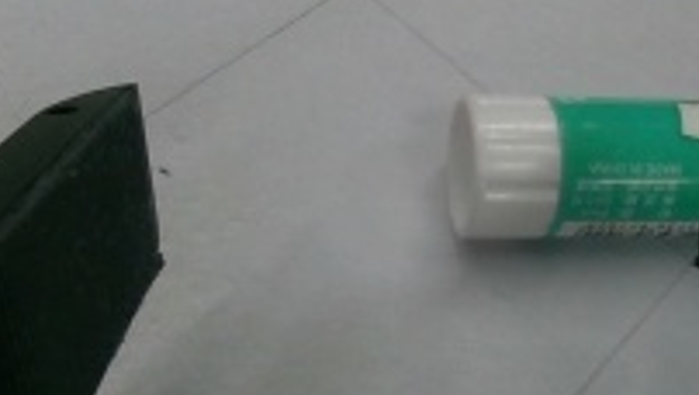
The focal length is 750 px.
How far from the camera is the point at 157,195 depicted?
139mm

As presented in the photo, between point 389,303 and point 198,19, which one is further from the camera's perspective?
point 198,19

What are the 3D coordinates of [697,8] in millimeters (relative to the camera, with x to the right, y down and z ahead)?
(81, -44, 172)

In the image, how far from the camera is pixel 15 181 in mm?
78

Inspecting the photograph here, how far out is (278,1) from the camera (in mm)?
164

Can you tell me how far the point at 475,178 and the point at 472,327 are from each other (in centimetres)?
2.7

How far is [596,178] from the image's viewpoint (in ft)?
0.403

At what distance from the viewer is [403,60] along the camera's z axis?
158mm

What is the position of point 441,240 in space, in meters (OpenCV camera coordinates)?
(0.017, 0.008, 0.139)

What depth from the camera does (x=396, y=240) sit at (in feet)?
0.453

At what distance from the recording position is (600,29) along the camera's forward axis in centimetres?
16.7

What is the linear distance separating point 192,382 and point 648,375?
78mm

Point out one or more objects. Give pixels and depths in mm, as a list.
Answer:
- stick [614,168]: 123 mm

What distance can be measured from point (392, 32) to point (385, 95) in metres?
0.017

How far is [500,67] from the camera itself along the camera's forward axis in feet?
0.523

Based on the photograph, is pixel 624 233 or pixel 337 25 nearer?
pixel 624 233

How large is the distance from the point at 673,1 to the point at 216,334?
12.8 cm
